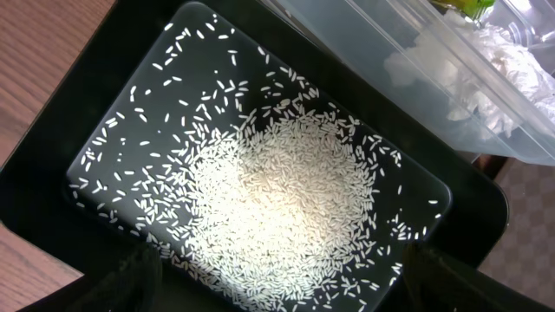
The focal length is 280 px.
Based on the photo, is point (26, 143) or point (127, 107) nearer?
point (26, 143)

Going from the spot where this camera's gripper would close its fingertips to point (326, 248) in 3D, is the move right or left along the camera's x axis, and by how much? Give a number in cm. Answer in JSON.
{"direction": "right", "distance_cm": 3.6}

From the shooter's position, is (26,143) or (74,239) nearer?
(26,143)

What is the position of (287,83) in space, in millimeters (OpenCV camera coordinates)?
(5, -52, 199)

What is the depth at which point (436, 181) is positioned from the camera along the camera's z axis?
0.214 meters

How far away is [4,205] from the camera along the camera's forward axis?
0.513 feet

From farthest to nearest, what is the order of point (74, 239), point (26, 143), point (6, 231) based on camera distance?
point (6, 231), point (74, 239), point (26, 143)

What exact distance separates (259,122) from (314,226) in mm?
86

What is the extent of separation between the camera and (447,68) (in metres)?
0.186

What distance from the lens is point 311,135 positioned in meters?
0.203

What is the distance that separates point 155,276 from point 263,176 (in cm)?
11.5

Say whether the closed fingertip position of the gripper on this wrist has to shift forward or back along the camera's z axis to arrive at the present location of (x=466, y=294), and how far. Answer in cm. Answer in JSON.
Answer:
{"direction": "back", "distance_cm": 3.2}

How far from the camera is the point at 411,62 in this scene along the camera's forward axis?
18.8 cm

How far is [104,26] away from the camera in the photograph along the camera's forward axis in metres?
0.151

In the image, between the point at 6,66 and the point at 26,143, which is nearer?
the point at 26,143

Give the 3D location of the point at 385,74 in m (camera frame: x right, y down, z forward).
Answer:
(0.072, -0.056, 0.192)

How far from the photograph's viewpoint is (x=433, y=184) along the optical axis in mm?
214

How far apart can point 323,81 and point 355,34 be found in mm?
37

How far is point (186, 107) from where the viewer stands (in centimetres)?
19.6

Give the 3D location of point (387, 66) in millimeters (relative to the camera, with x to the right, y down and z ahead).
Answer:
(73, -61, 190)

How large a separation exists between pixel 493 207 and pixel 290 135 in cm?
14.3

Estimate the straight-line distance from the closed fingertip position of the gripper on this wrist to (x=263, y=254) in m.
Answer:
0.119

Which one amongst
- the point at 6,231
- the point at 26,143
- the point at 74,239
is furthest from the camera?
the point at 6,231

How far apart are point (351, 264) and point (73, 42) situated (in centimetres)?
25.4

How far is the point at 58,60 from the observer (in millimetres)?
190

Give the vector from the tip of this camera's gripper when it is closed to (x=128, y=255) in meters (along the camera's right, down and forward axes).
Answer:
(-0.042, -0.005, -0.015)

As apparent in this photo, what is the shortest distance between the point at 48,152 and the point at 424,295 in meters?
0.212
